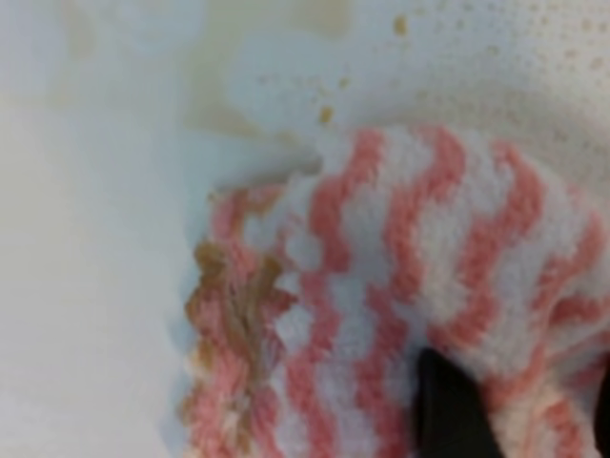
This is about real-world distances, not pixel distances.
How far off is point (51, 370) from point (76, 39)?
0.207 feet

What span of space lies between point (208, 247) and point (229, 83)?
37 millimetres

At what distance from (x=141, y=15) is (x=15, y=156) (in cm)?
3.4

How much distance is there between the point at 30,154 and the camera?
106 mm

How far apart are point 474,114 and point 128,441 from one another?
0.103 m

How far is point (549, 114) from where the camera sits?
132mm

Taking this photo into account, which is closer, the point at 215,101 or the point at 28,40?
the point at 28,40

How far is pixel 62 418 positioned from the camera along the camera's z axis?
0.118m

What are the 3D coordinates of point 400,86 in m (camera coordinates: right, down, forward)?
(0.024, -0.036, 0.130)

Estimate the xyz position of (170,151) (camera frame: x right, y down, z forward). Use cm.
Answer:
(-2.8, -2.1, 12.9)

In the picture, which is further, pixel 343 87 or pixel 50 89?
pixel 343 87

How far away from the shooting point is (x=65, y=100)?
105 millimetres

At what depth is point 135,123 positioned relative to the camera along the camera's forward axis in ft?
0.417

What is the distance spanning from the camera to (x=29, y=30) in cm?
10.1

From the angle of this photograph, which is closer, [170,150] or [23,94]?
[23,94]

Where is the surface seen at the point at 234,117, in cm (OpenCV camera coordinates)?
(-1.3, -2.8, 12.9)

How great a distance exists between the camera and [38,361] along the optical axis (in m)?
0.115

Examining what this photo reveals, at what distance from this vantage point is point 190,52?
124 mm

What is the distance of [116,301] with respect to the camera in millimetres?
116
